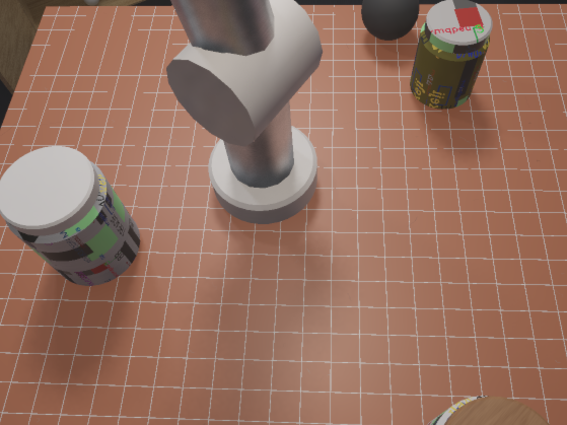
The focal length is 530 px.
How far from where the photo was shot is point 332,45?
2.099ft

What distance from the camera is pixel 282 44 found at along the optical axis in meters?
0.380

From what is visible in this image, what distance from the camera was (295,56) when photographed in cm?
38.8

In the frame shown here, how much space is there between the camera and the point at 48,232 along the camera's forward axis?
1.350 feet

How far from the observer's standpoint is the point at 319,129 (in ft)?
1.902

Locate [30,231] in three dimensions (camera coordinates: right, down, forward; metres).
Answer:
(-0.193, 0.015, 0.409)

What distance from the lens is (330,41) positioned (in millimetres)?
643

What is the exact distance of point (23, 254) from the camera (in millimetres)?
527

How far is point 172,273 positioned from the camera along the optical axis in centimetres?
50.7

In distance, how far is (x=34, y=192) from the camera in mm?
419

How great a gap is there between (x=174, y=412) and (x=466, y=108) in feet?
1.419

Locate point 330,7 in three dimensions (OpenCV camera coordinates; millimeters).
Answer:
(59, -259, 672)

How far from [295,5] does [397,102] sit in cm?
23.6

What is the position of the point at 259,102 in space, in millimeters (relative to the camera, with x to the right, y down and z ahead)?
(-17, -77, 374)
